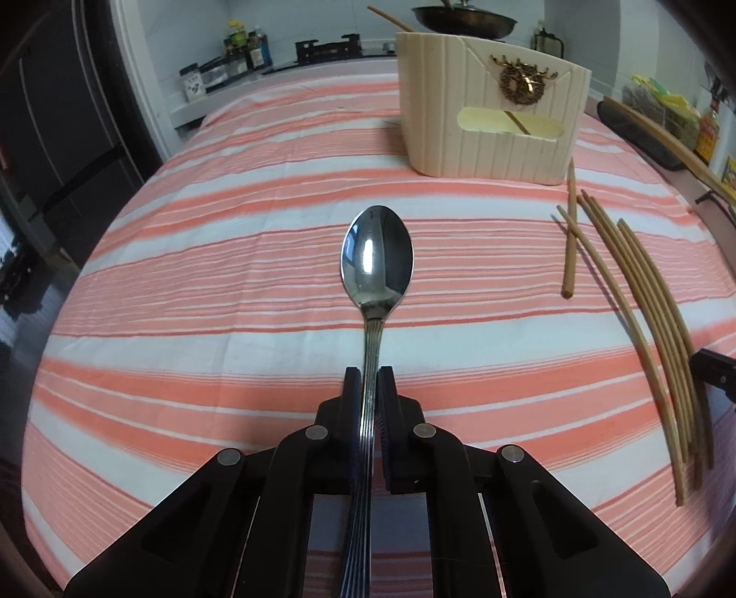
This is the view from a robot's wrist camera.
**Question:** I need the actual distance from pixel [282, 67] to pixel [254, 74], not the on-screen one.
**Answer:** 16.8 cm

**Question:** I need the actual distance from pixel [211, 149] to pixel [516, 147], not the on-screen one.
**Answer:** 40.1 cm

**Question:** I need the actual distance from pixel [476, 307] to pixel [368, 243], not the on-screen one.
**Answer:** 6.9 cm

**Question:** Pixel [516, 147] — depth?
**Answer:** 18.3 cm

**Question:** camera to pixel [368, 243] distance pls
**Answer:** 15.9 cm

